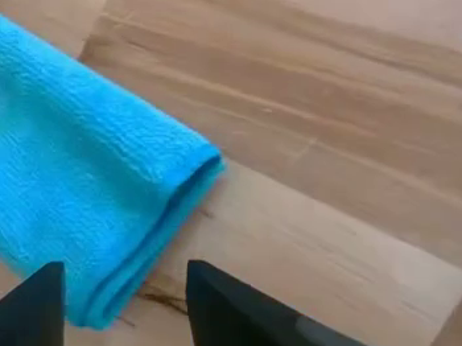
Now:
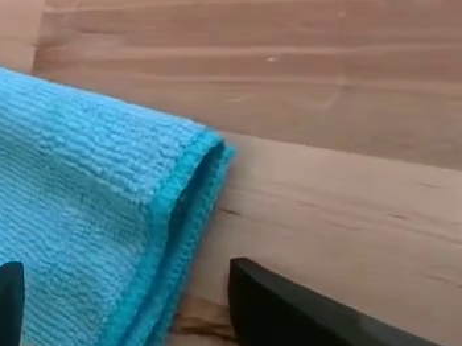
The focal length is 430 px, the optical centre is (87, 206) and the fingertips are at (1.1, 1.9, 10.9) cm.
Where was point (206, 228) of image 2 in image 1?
[186, 222]
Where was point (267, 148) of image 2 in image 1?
[247, 173]
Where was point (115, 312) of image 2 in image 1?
[103, 259]
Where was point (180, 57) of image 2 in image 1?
[201, 86]
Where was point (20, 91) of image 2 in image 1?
[73, 73]
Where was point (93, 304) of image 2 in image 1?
[86, 249]
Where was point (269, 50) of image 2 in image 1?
[267, 103]
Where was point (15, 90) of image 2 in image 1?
[69, 71]
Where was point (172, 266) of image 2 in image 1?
[156, 238]
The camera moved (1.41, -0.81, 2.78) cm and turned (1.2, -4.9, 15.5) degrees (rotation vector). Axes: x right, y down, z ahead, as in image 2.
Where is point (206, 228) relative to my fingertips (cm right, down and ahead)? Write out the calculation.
Same point in image 1: (186, 222)
Lens distortion: small
Without the rotation = (186, 222) rotated by (-1.2, 4.9, -15.5) degrees = (227, 199)
Shift in y = 199 - 228 = -29 px
Pixels from centre = 199 - 206 = -7 px
Depth = (focal length × move down - pixels from centre × move ahead) / shift = (430 × (-0.81) - (-7) × 2.78) / (-29) = (-348.3 - (-19.46)) / (-29) = -328.84 / (-29) = 11.3 cm
Right of the camera = (x - centre x) × depth / focal length = (206 - 87) × 11.3 / 430 = 3.1 cm
Down from the camera = (y - centre y) × depth / focal length = (228 - 206) × 11.3 / 430 = 0.6 cm
Offset = (right, down, depth) - fingertips = (3.1, 0.6, 11.3) - (1.1, 1.9, 10.9) = (2.0, -1.3, 0.4) cm
If I closed now, would that point be between the fingertips? maybe
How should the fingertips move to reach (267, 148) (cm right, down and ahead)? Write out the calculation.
Same point in image 1: (247, 173)
Lens distortion: small
Without the rotation = (247, 173) rotated by (-1.2, 4.9, -15.5) degrees = (275, 133)
Shift in y = 133 - 148 = -15 px
Pixels from centre = 133 - 206 = -73 px
Depth = (focal length × move down - pixels from centre × move ahead) / shift = (430 × (-0.81) - (-73) × 2.78) / (-15) = (-348.3 - (-202.94)) / (-15) = -145.36 / (-15) = 9.7 cm
Right of the camera = (x - centre x) × depth / focal length = (267 - 87) × 9.7 / 430 = 4.1 cm
Down from the camera = (y - centre y) × depth / focal length = (148 - 206) × 9.7 / 430 = -1.3 cm
Offset = (right, down, depth) - fingertips = (4.1, -1.3, 9.7) - (1.1, 1.9, 10.9) = (3.0, -3.2, -1.2) cm
If I closed now, would that point be between the fingertips? no
